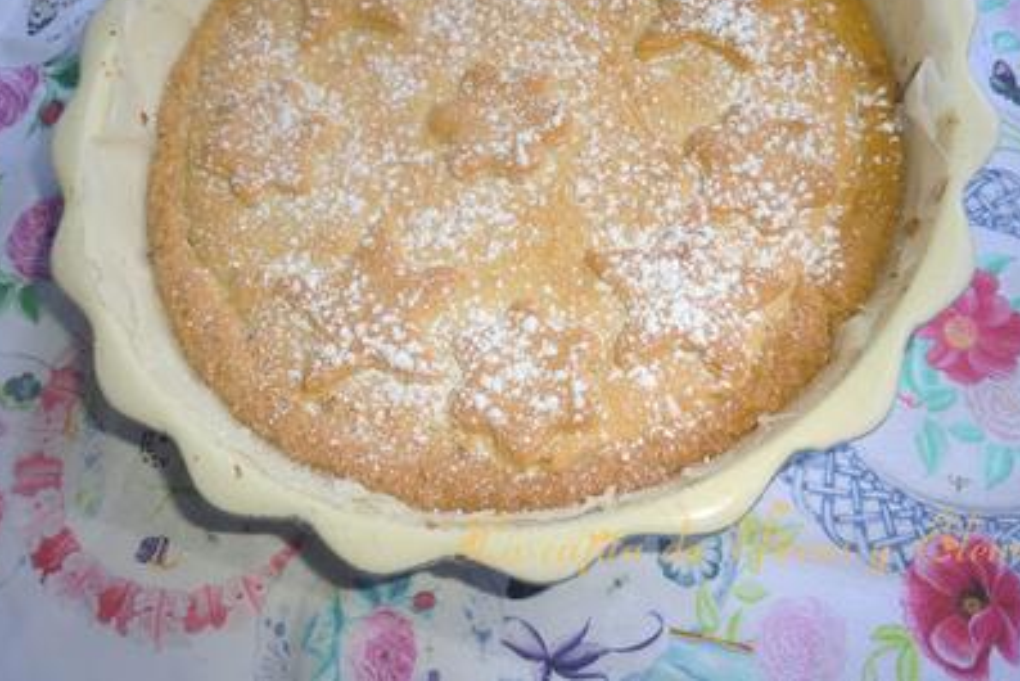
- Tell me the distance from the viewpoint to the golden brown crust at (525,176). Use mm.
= 524
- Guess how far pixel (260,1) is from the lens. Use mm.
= 577
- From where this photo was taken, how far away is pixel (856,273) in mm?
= 508
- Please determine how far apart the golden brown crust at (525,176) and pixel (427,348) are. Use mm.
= 62
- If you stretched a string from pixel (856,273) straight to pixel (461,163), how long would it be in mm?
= 126
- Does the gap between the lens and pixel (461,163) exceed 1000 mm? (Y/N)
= N
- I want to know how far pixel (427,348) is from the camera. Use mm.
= 507
